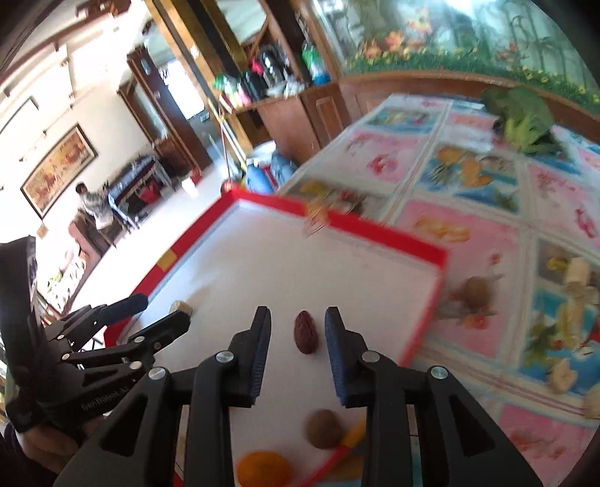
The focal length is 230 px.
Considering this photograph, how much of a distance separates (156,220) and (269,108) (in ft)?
7.532

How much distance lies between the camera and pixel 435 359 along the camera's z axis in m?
0.119

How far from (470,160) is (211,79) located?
2024 mm

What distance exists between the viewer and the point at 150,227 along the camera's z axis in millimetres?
2655

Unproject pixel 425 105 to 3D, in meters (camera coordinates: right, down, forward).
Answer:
(0.281, -0.325, 0.371)

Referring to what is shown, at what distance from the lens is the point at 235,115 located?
5.422 feet

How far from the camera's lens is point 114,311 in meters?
0.159

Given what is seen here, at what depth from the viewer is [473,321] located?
0.397ft

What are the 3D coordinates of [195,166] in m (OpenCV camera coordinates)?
(-1.590, -1.356, 3.198)

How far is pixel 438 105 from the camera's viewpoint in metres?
0.355

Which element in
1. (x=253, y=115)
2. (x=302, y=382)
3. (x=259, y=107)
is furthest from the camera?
(x=253, y=115)

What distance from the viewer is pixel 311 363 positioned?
144 millimetres

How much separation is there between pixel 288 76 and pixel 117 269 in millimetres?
2871

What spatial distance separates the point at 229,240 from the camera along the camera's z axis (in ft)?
0.854

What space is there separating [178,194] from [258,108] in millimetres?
2275

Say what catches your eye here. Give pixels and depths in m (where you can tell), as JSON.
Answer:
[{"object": "orange fruit", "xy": [264, 468]}, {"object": "flowered cloth", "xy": [469, 232], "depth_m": 0.165}, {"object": "brown round fruit", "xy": [324, 429], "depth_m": 0.099}]

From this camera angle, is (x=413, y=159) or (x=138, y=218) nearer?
(x=413, y=159)

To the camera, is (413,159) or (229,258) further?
(413,159)
